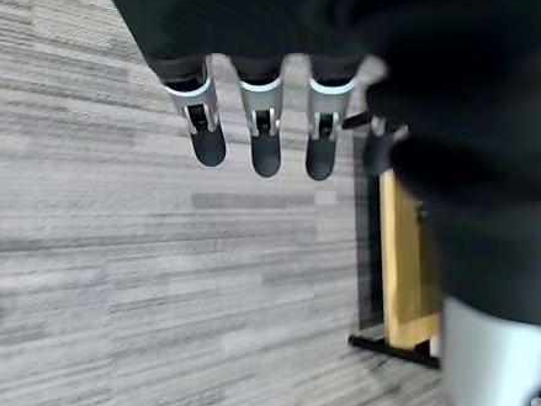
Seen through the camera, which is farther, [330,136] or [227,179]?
[227,179]

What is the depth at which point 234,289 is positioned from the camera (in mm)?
735

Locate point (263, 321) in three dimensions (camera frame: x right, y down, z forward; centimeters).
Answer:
(-1.4, 23.9, 76.4)

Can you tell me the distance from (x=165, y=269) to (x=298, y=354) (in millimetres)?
348

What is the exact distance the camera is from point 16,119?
1.877 feet

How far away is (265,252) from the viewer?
781 millimetres

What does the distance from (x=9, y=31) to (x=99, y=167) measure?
7.84 inches

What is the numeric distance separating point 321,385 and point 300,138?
0.56 metres

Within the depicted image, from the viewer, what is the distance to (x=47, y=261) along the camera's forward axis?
0.58 meters

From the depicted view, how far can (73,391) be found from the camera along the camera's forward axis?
577mm

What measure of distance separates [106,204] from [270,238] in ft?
0.99

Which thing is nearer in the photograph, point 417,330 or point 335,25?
point 335,25

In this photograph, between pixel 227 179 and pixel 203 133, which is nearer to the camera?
pixel 203 133

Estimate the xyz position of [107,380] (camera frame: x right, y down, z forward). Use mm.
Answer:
(-244, 271, 604)

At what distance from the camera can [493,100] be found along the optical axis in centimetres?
4.6

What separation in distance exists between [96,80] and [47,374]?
427 mm

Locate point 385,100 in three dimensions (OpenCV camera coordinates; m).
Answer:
(0.019, -0.016, 0.061)

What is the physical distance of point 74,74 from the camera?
61.5 cm

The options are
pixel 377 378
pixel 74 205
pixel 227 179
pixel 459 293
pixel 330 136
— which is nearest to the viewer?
pixel 459 293

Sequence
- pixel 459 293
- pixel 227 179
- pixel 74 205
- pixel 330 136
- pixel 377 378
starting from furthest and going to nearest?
pixel 377 378
pixel 227 179
pixel 74 205
pixel 330 136
pixel 459 293

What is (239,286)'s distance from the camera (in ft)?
2.44

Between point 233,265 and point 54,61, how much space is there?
16.29 inches

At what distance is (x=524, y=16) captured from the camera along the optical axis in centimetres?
4.5
